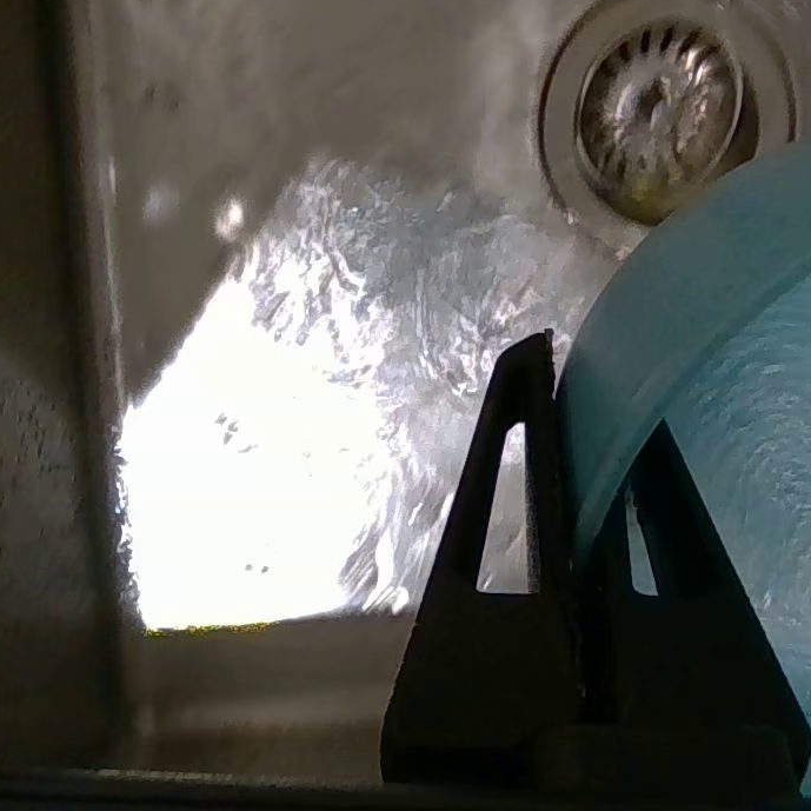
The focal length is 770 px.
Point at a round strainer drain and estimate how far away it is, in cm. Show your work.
Position in the image: (666, 102)
Edges: (545, 171), (758, 26)
Span in pixels = √((758 - 545)² + (171 - 26)²) = 258 px
Physical span ≈ 10.7 cm
Depth = focal length × physical span / span in pixels = 770 × 10.7 / 258 = 31.9 cm
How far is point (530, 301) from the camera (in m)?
0.33
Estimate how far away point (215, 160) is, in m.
0.29
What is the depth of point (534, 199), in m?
0.32
